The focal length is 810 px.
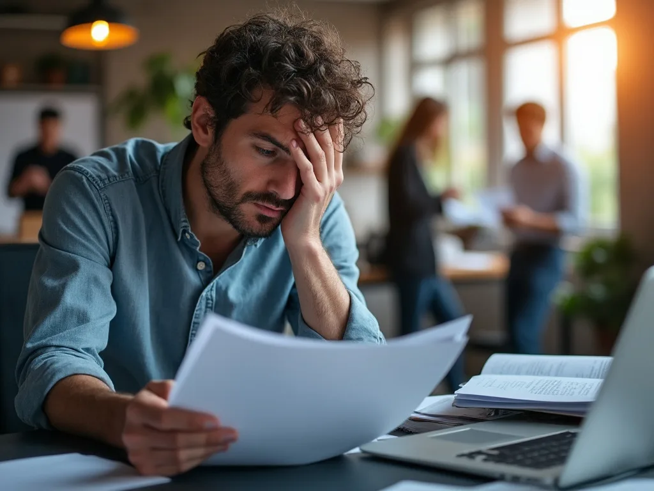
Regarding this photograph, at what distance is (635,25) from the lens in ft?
13.7

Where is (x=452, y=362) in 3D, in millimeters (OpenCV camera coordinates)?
(132, 123, 849)

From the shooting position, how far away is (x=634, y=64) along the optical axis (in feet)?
13.7

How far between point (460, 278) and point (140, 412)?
3811 millimetres

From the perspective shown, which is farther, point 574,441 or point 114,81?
point 114,81

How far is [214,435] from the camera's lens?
0.77 metres

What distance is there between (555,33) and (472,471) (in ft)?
17.2

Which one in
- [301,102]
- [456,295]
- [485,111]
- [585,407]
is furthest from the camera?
[485,111]

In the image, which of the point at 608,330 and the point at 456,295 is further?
the point at 456,295

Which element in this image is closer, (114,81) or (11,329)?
(11,329)

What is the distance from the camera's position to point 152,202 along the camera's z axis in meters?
1.36

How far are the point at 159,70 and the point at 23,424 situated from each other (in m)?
5.34

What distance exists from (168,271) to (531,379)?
0.60 meters

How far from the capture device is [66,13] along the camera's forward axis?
6.96 m

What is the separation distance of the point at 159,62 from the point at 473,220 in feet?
10.8

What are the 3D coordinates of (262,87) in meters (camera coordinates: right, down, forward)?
(-0.10, -0.25, 1.28)

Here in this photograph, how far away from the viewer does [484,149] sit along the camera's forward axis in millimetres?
6465

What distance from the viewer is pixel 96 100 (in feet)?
23.3

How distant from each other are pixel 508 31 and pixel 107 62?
3.45 meters

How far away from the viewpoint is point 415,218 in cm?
386

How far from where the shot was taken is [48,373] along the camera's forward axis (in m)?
1.05

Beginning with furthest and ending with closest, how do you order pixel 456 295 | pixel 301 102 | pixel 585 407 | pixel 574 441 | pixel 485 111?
pixel 485 111
pixel 456 295
pixel 301 102
pixel 585 407
pixel 574 441

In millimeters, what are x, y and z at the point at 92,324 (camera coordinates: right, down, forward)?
(-334, 112, 1151)
